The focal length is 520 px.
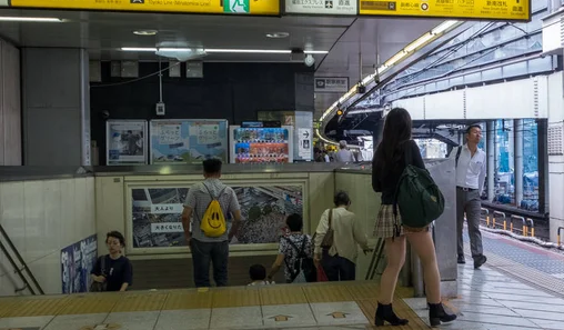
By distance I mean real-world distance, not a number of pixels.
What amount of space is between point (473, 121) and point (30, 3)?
24953mm

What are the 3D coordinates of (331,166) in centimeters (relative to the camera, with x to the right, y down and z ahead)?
(76, 2, 799)

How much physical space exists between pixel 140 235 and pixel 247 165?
1846 mm

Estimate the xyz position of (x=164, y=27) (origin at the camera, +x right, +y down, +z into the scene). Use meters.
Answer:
(-1.64, -1.93, 7.26)

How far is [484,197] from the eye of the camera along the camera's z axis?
3129cm

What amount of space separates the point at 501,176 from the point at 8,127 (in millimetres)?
28388

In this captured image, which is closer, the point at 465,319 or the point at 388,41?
the point at 465,319

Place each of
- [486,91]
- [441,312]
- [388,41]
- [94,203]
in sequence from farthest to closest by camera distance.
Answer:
[486,91], [388,41], [94,203], [441,312]

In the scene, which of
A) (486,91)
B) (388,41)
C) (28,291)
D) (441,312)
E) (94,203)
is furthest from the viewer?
(486,91)

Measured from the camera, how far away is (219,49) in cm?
905

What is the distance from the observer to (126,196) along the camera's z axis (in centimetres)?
748

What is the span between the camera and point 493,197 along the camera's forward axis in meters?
30.4

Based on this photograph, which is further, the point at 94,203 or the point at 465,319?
the point at 94,203

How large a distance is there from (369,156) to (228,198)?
75.1 ft

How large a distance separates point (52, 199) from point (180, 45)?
145 inches

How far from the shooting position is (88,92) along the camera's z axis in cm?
871

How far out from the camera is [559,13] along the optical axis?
46.5 feet

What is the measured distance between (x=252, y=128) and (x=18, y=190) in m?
5.54

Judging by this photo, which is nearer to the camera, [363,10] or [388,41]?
[363,10]

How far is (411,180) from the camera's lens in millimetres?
3199

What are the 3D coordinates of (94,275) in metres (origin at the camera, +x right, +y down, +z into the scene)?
(-1.93, 1.13, 5.38)

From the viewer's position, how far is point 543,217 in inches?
881

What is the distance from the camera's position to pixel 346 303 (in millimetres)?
3946
